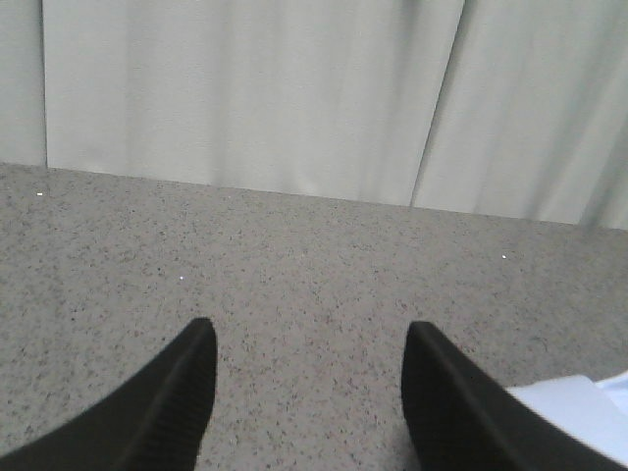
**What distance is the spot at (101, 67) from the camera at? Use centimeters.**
It's 48.8 centimeters away.

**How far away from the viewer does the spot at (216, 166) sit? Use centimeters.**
It's about 57.6 centimeters away.

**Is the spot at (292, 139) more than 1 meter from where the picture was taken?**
Nope

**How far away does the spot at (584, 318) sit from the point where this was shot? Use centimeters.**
It's about 48.4 centimeters away.

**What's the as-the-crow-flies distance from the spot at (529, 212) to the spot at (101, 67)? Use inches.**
approx 22.4 inches

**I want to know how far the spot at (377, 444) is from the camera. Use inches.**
The depth is 12.2 inches.

